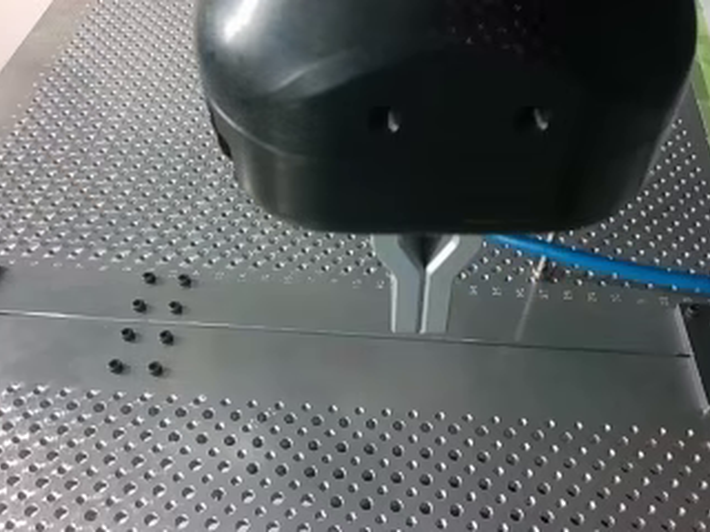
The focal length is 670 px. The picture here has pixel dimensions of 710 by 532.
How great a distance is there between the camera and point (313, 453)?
1.552ft

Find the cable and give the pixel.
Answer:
(657, 271)

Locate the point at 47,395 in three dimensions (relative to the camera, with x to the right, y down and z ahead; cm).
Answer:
(-22.8, 9.7, 50.5)

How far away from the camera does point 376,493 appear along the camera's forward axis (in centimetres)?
45.3

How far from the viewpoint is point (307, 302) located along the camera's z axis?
1.852ft

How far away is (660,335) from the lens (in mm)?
542

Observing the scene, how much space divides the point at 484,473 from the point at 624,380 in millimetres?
140

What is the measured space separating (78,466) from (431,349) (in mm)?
270

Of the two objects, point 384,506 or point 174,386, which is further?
point 174,386

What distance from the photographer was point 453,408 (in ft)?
1.631

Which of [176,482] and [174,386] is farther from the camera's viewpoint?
[174,386]

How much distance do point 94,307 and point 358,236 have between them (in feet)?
0.764

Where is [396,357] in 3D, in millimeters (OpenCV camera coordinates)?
(32, 73, 528)

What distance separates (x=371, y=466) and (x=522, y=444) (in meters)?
0.110

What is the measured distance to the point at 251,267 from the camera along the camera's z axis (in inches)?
23.28

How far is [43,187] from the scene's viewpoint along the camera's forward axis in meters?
0.660

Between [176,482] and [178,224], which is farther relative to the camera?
[178,224]

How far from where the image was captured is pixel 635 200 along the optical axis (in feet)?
2.136
